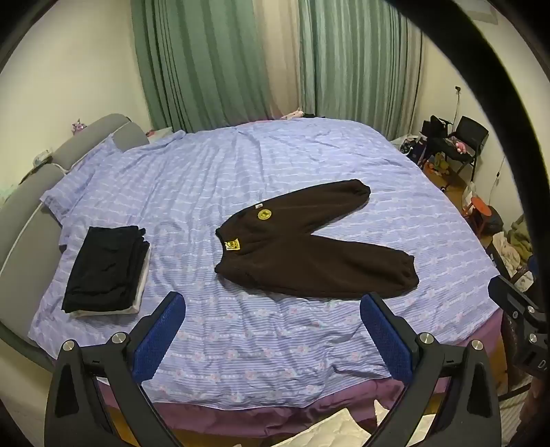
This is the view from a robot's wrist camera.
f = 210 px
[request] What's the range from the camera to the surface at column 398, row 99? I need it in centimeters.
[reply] 187.0 cm.
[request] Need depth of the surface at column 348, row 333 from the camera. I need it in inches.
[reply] 16.3 in.
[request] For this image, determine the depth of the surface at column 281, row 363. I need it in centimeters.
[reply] 38.7 cm.
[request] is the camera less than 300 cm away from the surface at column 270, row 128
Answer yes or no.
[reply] Yes.
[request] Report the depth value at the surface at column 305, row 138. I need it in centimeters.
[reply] 115.1 cm.
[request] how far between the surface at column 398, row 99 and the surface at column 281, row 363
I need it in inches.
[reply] 113.5 in.
